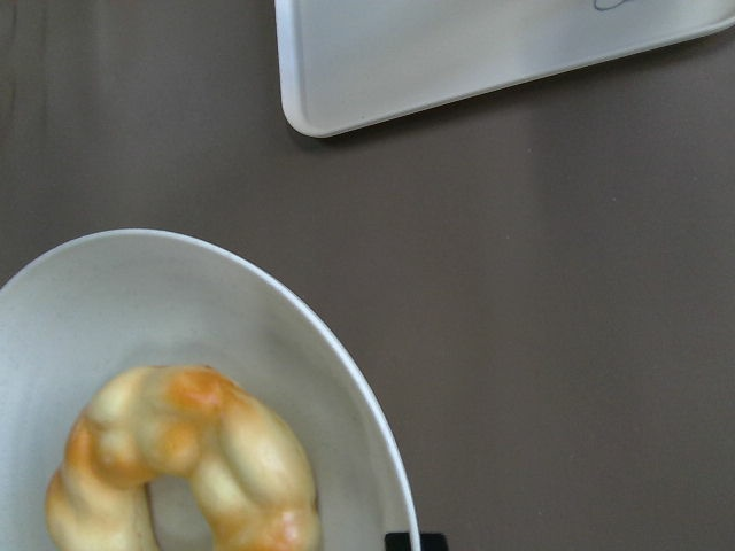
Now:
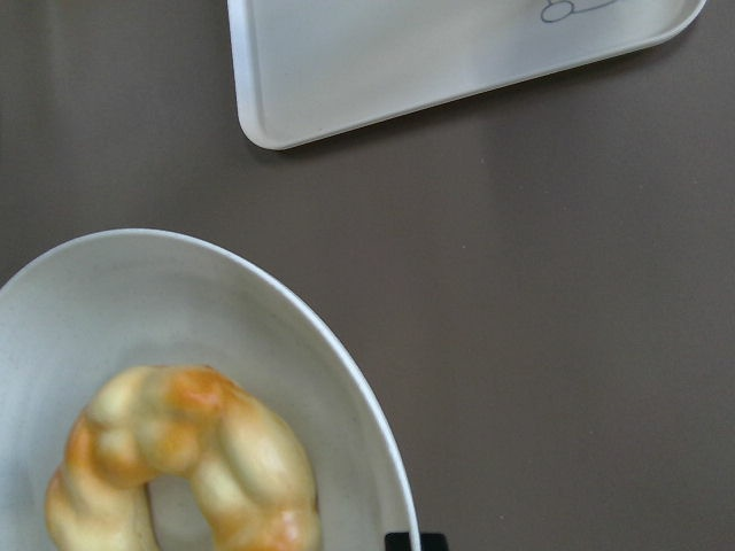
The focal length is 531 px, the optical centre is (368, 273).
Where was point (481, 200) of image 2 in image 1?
[526, 190]
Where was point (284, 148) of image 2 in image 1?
[325, 136]
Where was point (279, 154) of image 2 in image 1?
[320, 142]
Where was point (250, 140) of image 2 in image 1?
[292, 127]
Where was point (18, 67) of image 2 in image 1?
[67, 54]
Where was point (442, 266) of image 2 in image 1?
[483, 256]
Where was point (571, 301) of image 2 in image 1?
[616, 294]
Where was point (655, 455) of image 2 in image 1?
[701, 454]
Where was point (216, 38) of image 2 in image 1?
[261, 27]
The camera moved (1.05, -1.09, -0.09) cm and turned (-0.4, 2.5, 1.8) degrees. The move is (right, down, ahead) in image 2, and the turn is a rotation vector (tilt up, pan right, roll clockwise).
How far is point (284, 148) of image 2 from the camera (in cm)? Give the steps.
Match in image 1: (325, 136)
Lens distortion: small
Corrected for the turn = (325, 136) rotated by (0.4, -2.5, -1.8) degrees = (297, 133)
Disparity in y = 133 - 148 = -15 px
Pixels from centre = 133 - 273 = -140 px
Depth = (focal length * move down - pixels from centre * move ahead) / disparity = (531 * (-1.09) - (-140) * (-0.09)) / (-15) = (-578.79 - 12.6) / (-15) = -591.39 / (-15) = 39.4 cm
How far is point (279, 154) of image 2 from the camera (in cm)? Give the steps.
Match in image 1: (320, 142)
Lens distortion: small
Corrected for the turn = (320, 142) rotated by (0.4, -2.5, -1.8) degrees = (292, 139)
Disparity in y = 139 - 154 = -15 px
Pixels from centre = 139 - 273 = -134 px
Depth = (focal length * move down - pixels from centre * move ahead) / disparity = (531 * (-1.09) - (-134) * (-0.09)) / (-15) = (-578.79 - 12.06) / (-15) = -590.85 / (-15) = 39.4 cm
